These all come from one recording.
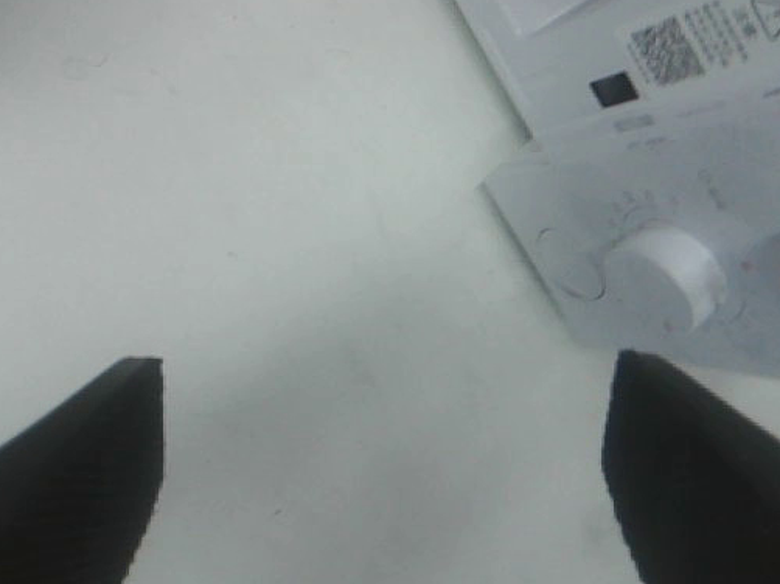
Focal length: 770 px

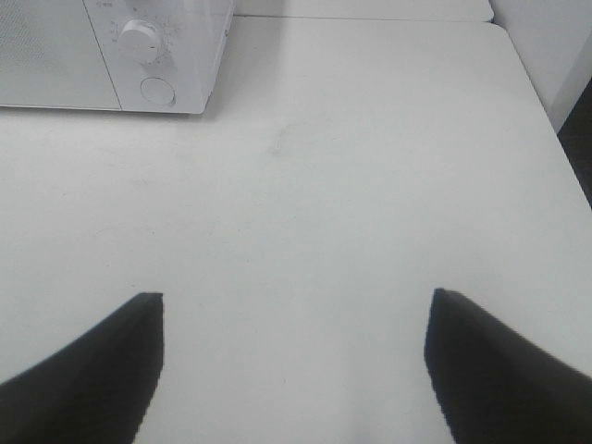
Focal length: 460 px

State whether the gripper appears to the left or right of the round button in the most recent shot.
Right.
